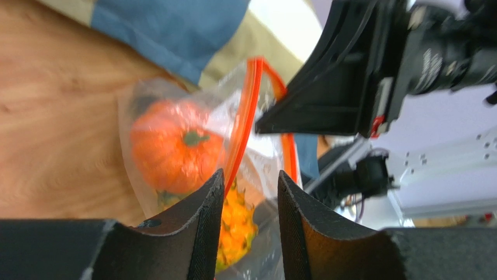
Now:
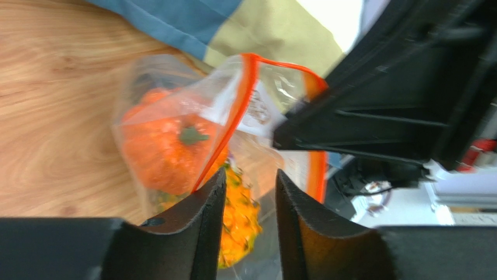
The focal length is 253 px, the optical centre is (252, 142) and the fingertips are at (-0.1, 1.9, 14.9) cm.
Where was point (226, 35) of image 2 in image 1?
[218, 63]
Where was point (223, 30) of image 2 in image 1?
[216, 58]
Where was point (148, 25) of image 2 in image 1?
[152, 52]
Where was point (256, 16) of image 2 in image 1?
[244, 48]
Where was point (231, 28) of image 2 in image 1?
[223, 57]
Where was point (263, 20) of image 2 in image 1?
[249, 52]
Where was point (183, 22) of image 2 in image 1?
[182, 51]
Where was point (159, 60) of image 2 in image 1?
[157, 83]
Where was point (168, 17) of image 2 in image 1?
[170, 46]
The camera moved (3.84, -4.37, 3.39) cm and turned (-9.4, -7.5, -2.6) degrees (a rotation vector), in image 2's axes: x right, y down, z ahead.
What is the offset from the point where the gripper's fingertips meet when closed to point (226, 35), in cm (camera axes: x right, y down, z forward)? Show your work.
Same point in image 1: (218, 63)
Lens distortion: small
Without the rotation = (218, 63) rotated by (9.4, 7.5, 2.6) degrees = (255, 15)
Disparity in x = 255 − 226 = 29 px
Pixels from centre = 255 − 252 = 3 px
Depth = (focal length × move right − pixels from centre × move ahead) ÷ disparity = (253 × 3.84 − 3 × 3.39) ÷ 29 = (971.52 − 10.17) ÷ 29 = 961.35 ÷ 29 = 33.1 cm
Right of the camera = (x − centre x) × depth ÷ focal length = (226 − 252) × 33.1 ÷ 253 = -3.4 cm
Down from the camera = (y − centre y) × depth ÷ focal length = (35 − 142) × 33.1 ÷ 253 = -14.0 cm
Offset = (right, down, depth) − fingertips = (-3.4, -14.0, 33.1) − (-0.1, 1.9, 14.9) = (-3.3, -15.9, 18.2) cm
Between the fingers? no
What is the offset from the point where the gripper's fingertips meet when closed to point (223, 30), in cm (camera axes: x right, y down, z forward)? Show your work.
Same point in image 1: (216, 58)
Lens distortion: small
Without the rotation = (216, 58) rotated by (9.4, 7.5, 2.6) degrees = (253, 9)
Disparity in x = 253 − 223 = 30 px
Pixels from centre = 253 − 252 = 1 px
Depth = (focal length × move right − pixels from centre × move ahead) ÷ disparity = (253 × 3.84 − 1 × 3.39) ÷ 30 = (971.52 − 3.39) ÷ 30 = 968.13 ÷ 30 = 32.3 cm
Right of the camera = (x − centre x) × depth ÷ focal length = (223 − 252) × 32.3 ÷ 253 = -3.7 cm
Down from the camera = (y − centre y) × depth ÷ focal length = (30 − 142) × 32.3 ÷ 253 = -14.3 cm
Offset = (right, down, depth) − fingertips = (-3.7, -14.3, 32.3) − (-0.1, 1.9, 14.9) = (-3.6, -16.2, 17.4) cm
Between the fingers? no
